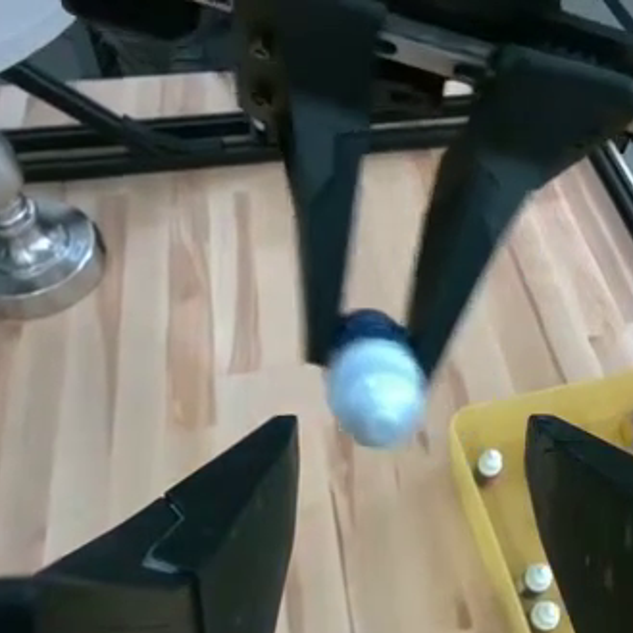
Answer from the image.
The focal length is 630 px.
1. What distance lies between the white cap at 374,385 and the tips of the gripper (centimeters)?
around 1.4 centimeters
